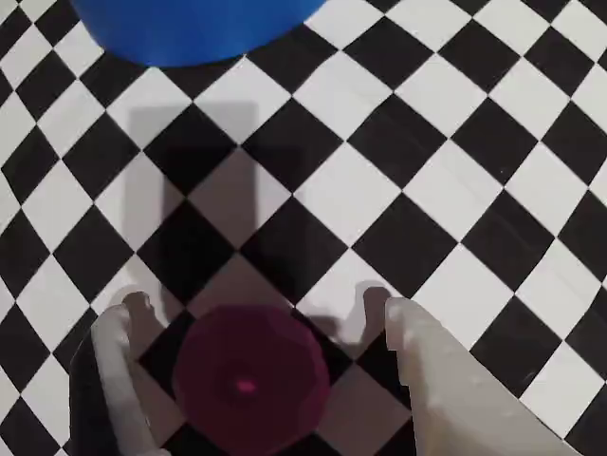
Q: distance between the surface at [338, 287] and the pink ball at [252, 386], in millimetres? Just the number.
41
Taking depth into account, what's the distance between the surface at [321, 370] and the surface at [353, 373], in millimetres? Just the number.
22
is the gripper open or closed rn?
It's open, with the fingers spread apart.
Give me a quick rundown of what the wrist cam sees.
The camera looks at a black and white checkered surface. A dark pink, roundish object sits between two pale gripper fingers at the bottom, and part of a blue object with a curved edge shows at the top. Shadows fall across the checks near the gripper.
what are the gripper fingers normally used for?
Grasping and holding objects.
